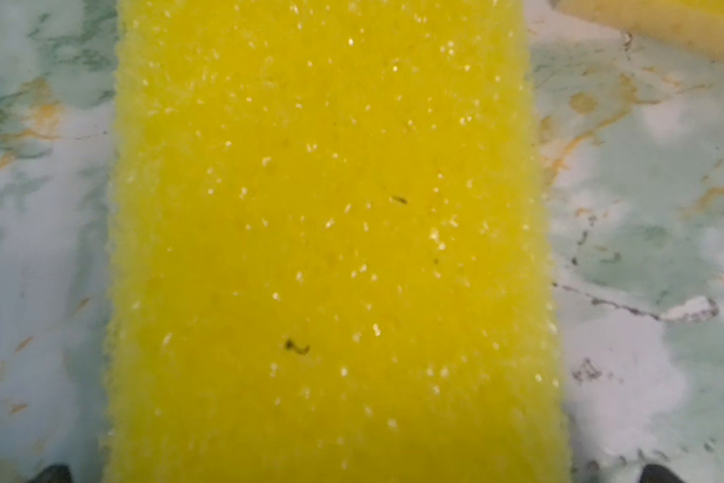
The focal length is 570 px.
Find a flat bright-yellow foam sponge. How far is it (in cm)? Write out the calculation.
Pixel: (331, 224)
Edge pixels: (113, 309), (552, 300)
Size in the image = √((552 − 113)² + (309 − 300)²) = 439 px
Actual size ≈ 6.7 cm
Depth = focal length × actual size ÷ size in the image = 570 × 6.7 ÷ 439 = 8.7 cm
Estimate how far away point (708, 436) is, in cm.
10.7
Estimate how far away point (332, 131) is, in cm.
9.1
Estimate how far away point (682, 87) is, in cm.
12.0
